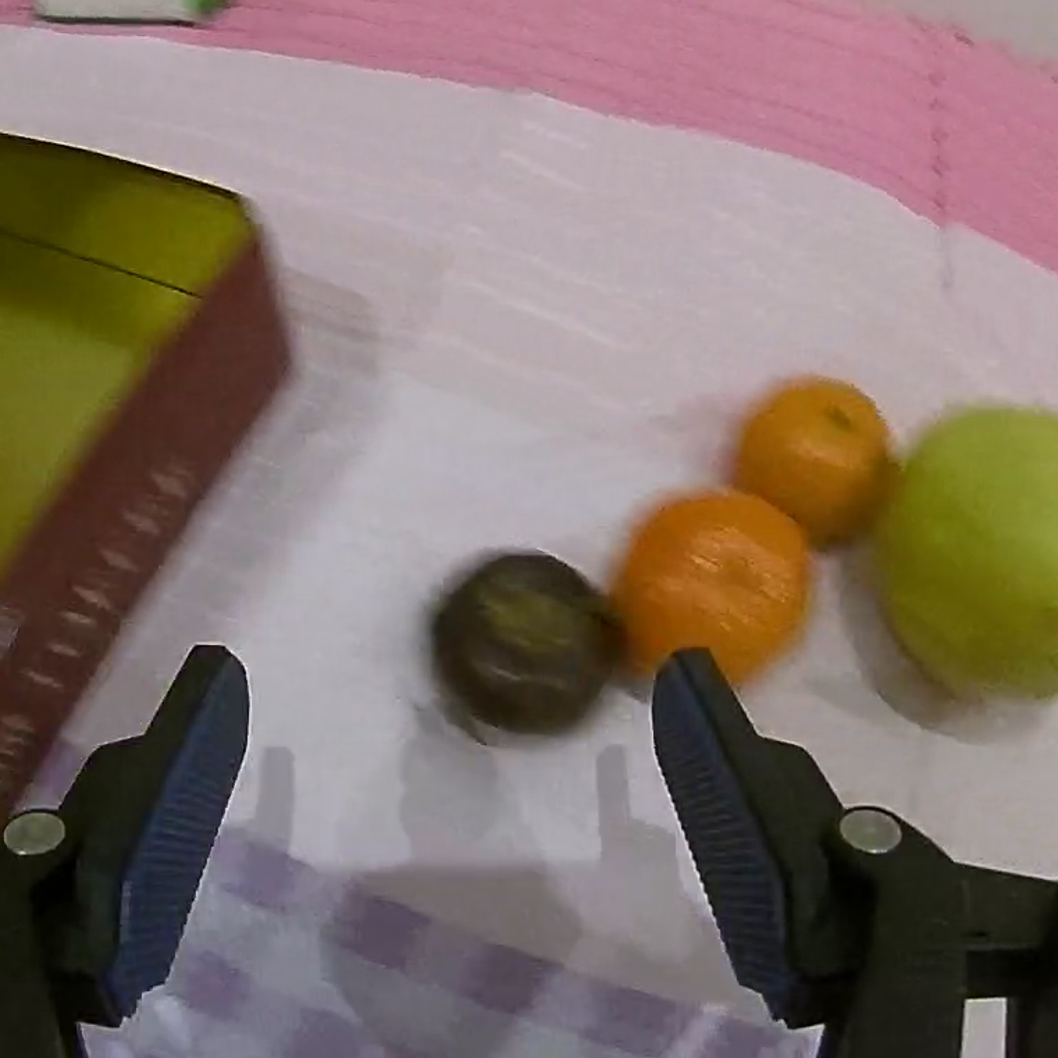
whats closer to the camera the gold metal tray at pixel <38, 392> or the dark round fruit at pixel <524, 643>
the dark round fruit

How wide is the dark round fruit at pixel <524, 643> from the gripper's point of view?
35 mm

